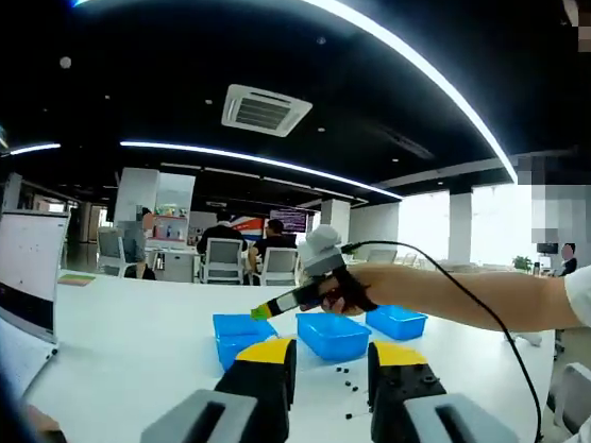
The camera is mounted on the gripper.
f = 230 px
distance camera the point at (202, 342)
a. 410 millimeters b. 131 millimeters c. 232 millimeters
a
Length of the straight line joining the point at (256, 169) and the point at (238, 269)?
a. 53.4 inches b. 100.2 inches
b
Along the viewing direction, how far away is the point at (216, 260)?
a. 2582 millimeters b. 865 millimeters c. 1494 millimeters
a
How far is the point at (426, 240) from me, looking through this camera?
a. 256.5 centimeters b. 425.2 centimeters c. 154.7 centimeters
b
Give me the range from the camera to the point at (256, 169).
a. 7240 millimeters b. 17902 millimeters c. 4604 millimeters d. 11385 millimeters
c
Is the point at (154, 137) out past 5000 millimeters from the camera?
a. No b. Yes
a
